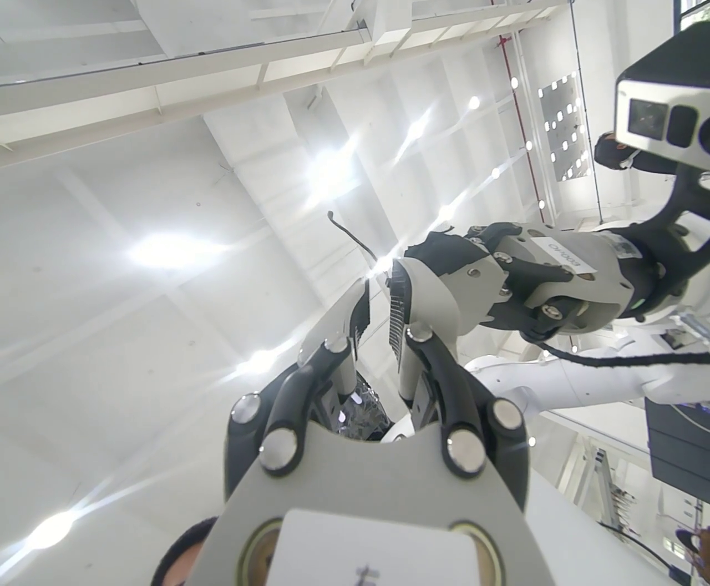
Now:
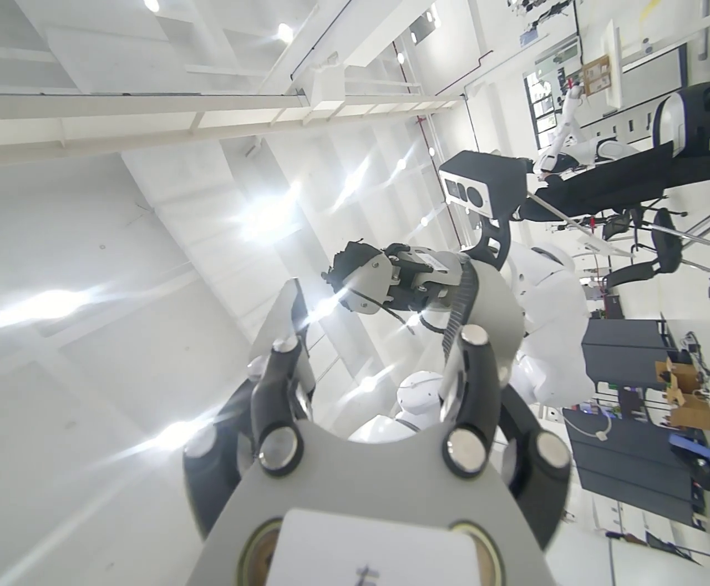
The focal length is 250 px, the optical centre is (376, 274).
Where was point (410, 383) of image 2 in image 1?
[476, 364]
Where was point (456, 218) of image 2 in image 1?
[536, 167]
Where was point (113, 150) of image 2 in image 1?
[197, 113]
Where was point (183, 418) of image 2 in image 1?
[266, 349]
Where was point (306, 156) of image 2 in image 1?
[367, 103]
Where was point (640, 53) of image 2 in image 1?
out of view
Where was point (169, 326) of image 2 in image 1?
[252, 274]
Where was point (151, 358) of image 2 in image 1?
[241, 300]
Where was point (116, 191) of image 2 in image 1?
[203, 153]
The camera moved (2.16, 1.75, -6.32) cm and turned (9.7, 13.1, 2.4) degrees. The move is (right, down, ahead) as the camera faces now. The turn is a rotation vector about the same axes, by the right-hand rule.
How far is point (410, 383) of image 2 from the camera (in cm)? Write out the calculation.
Same point in image 1: (476, 364)
Lens distortion: small
With the camera's turn undone = (476, 364) rotated by (-9.7, -13.1, -2.4) degrees = (424, 404)
Shift in y = 404 - 383 = 21 px
Pixels from centre = 404 - 274 = 130 px
Depth = (focal length × move down - pixels from centre × move ahead) / shift = (250 × 1.75 - 130 × (-6.32)) / 21 = (437.5 - (-821.6)) / 21 = 1259.1 / 21 = 60.0 cm
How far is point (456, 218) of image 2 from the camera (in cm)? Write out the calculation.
Same point in image 1: (536, 167)
Lens distortion: small
With the camera's turn undone = (536, 167) rotated by (-9.7, -13.1, -2.4) degrees = (456, 218)
Shift in x = 456 - 456 = 0 px, too small to triangulate
Depth by eye ≈ 968.9 cm
